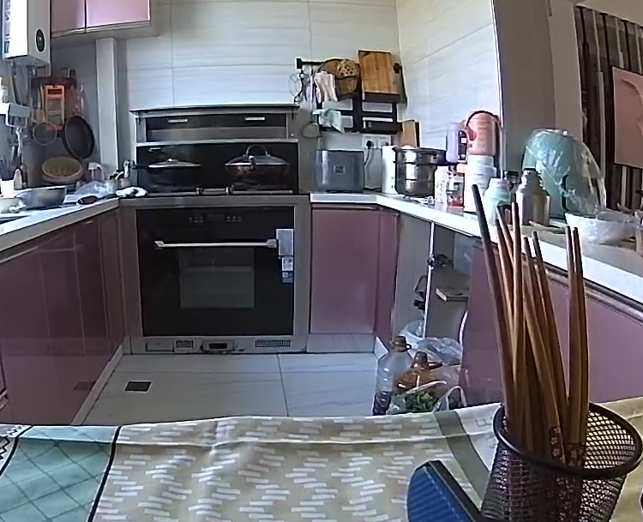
Does the surface at [427, 314] fall at a range of less than 300 centimetres from the camera?
Answer: Yep.
Does the surface at [328, 177] fall at a range of less than 120 centimetres from the camera?
Answer: Nope.
Does the surface at [349, 339] fall at a range of less than 200 centimetres from the camera?
Answer: Nope.
